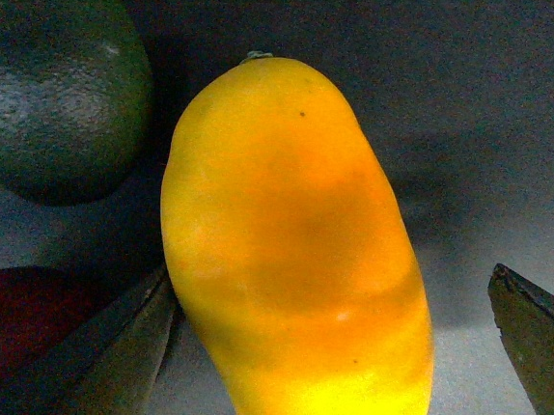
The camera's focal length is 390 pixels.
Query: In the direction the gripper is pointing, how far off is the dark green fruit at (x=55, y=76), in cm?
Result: 1.3
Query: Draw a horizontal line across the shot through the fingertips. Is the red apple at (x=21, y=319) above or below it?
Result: below
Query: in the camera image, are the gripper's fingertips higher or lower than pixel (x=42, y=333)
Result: higher
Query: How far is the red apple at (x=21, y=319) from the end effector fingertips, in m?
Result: 0.071
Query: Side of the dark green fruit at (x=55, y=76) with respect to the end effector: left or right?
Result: left
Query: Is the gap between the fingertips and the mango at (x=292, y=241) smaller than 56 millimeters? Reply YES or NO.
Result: YES
